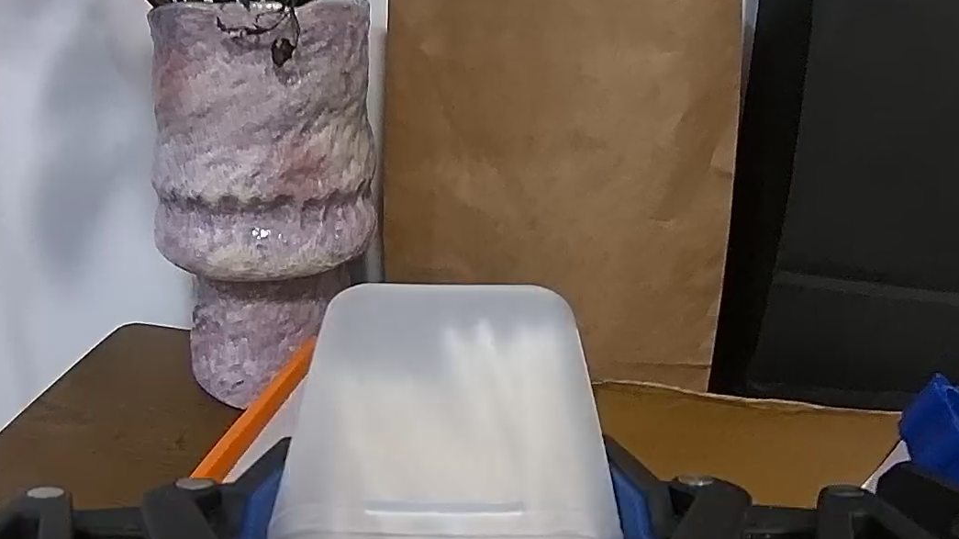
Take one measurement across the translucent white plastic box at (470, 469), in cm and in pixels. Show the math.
Actual size ≈ 5.8 cm
Opposite edges: (286, 468), (607, 470)
Apparent size = √((607 − 286)² + (470 − 468)²) = 321 px
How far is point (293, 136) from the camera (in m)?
0.34
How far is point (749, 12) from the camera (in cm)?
38.2
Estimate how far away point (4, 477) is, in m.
0.32
